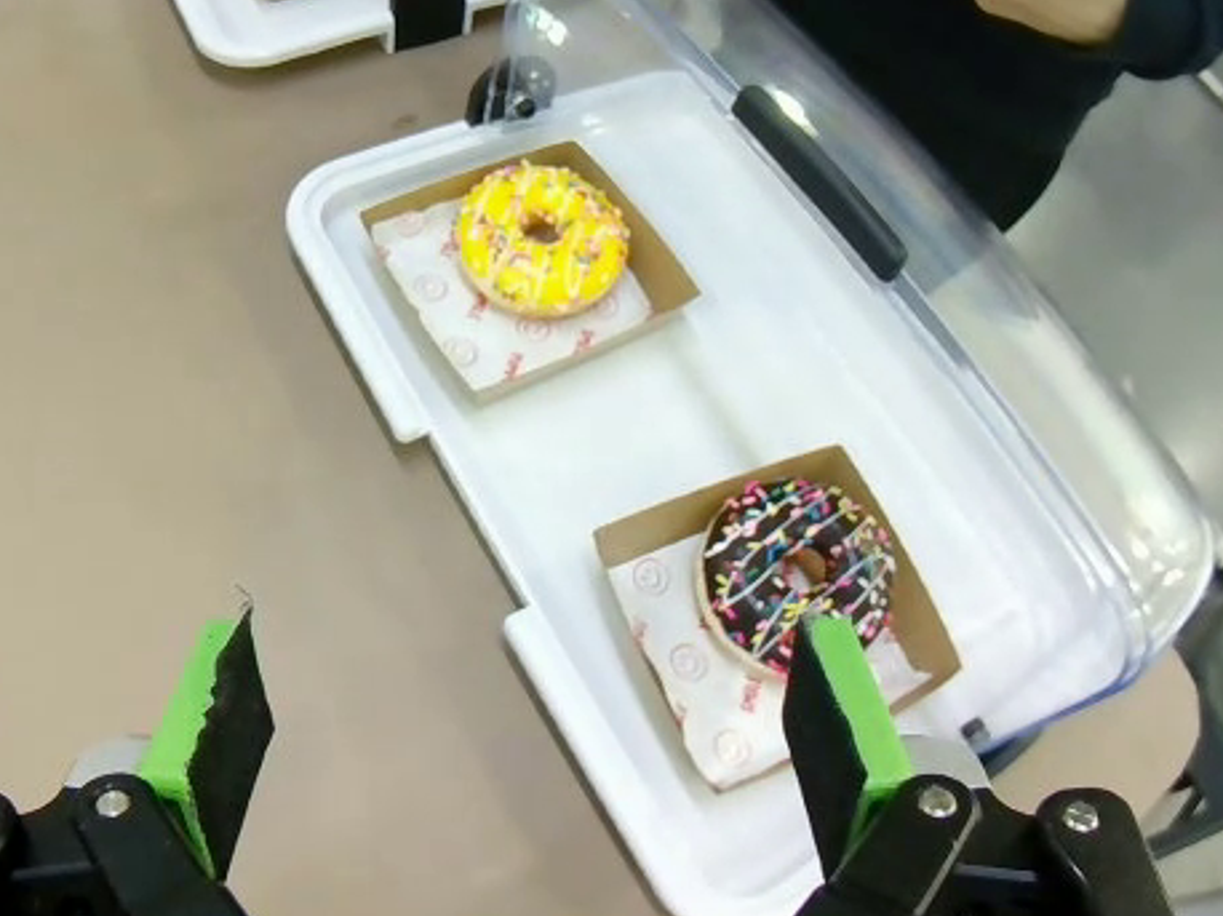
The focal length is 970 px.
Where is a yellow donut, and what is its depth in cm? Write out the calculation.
Position in the image: (543, 244)
Edges: (480, 181), (597, 298)
Apparent size = √((597 - 480)² + (298 - 181)²) = 165 px
Physical size ≈ 9.4 cm
Distance = focal length · physical size / apparent size = 970 · 9.4 / 165 = 55.3 cm
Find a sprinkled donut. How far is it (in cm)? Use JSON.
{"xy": [791, 546], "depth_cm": 42.5}
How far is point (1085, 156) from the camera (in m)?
2.143
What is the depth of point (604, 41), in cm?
55.0
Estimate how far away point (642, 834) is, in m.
0.370
